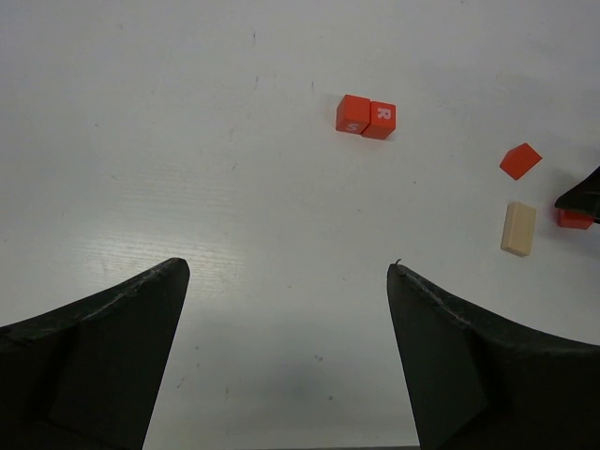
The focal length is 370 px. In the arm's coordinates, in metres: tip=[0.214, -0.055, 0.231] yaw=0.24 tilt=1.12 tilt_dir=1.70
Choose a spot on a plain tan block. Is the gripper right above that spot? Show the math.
Plain tan block: at (517, 238)
Going straight down, the gripper lands at: (242, 295)
Gap right in the picture ≈ 0.315 m
Gap up in the picture ≈ 0.070 m
Picture right, in the arm's axes = (cos(yaw), sin(yaw)) = (cos(0.24), sin(0.24)) = (0.971, 0.238)
Picture up, in the arm's axes = (-sin(yaw), cos(yaw)) = (-0.238, 0.971)
Move = gap right × picture right + gap up × picture up = 0.315 × (0.971, 0.238) + 0.070 × (-0.238, 0.971) = (0.289, 0.143) m
Goal = tip + move = (0.214, -0.055) + (0.289, 0.143) = (0.503, 0.088) m
Length of the move = √(0.289² + 0.143²) = 0.322 m
Lined up (within 0.02 m)? 0.322 ≥ 0.02, so no
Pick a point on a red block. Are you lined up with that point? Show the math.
Red block: at (521, 158)
Going straight down, the gripper lands at: (242, 295)
Gap right in the picture ≈ 0.329 m
Gap up in the picture ≈ 0.169 m
Picture right, in the arm's axes = (cos(yaw), sin(yaw)) = (cos(0.24), sin(0.24)) = (0.971, 0.238)
Picture up, in the arm's axes = (-sin(yaw), cos(yaw)) = (-0.238, 0.971)
Move = gap right × picture right + gap up × picture up = 0.329 × (0.971, 0.238) + 0.169 × (-0.238, 0.971) = (0.279, 0.242) m
Goal = tip + move = (0.214, -0.055) + (0.279, 0.242) = (0.493, 0.187) m
Length of the move = √(0.279² + 0.242²) = 0.369 m
Lined up (within 0.02 m)? 0.369 ≥ 0.02, so no
